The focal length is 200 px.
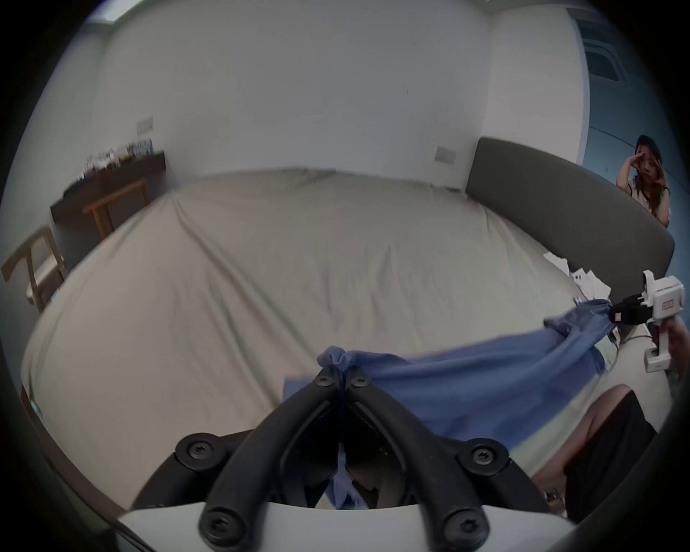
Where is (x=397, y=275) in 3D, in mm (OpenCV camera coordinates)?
(98, -2, 381)

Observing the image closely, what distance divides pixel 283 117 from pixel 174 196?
0.759 meters

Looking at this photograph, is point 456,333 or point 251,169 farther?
point 251,169

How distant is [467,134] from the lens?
1097 mm

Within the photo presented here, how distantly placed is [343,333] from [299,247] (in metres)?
0.230

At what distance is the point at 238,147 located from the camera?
1.004 metres

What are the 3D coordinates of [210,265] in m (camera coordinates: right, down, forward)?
(-0.263, -0.023, 0.342)

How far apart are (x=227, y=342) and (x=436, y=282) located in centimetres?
37.2

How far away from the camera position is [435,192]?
1.111m

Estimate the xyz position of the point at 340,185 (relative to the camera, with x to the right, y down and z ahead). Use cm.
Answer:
(-2.2, -43.5, 91.2)

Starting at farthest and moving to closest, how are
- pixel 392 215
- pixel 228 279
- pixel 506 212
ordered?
1. pixel 506 212
2. pixel 392 215
3. pixel 228 279

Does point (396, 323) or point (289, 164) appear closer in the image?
point (396, 323)

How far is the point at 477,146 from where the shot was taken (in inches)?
45.27

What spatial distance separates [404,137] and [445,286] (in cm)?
121.3

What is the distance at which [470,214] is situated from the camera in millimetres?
871

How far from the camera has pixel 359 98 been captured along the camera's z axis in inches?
36.58

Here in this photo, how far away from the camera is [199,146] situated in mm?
926

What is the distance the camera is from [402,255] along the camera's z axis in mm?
445

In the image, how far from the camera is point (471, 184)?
126.4 centimetres

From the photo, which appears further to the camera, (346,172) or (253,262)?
(346,172)

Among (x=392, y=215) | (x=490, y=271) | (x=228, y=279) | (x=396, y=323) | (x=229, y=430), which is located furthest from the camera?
(x=392, y=215)

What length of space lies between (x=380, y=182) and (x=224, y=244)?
947 millimetres

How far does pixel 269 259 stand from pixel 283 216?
22.1cm
